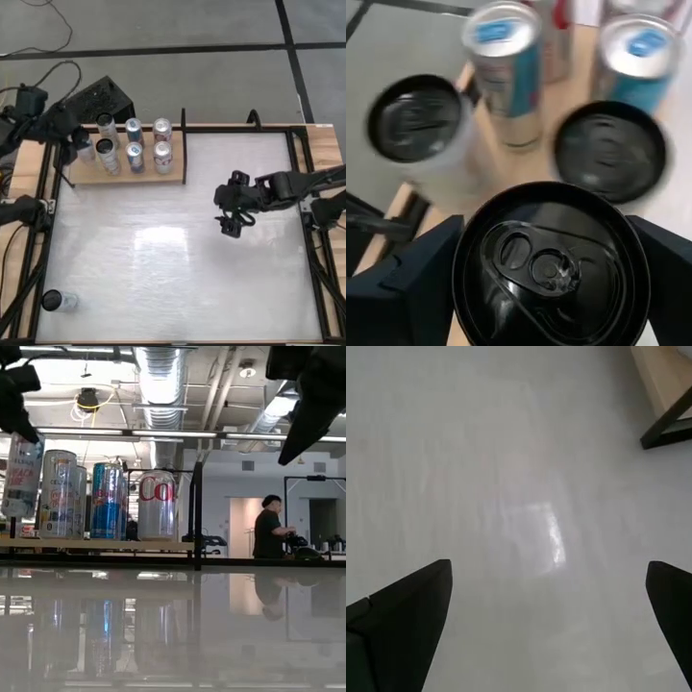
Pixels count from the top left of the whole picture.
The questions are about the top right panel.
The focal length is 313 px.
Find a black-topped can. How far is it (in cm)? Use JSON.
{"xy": [609, 152], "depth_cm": 14.8}
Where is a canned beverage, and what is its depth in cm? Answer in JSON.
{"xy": [549, 272], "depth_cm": 8.4}
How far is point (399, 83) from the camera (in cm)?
17.5
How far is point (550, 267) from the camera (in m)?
0.085
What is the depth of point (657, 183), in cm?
13.9
